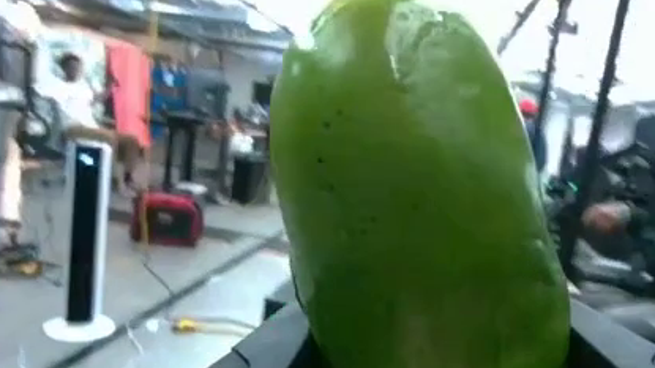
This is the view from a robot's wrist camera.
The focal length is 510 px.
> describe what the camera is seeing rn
A shiny green oblong object fills the middle of the view up close, with a blurry, cluttered workshop-like space behind it.
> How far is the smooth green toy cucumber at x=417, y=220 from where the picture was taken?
0.07 m or so.
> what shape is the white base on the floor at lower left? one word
Round
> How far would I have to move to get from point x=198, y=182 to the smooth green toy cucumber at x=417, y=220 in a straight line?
About 5.47 m.
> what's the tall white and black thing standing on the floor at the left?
looks like a tower fan
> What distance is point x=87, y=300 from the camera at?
Roughly 2.61 m.
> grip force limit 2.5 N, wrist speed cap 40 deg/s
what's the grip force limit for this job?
The grip force limit is 2.5 N.
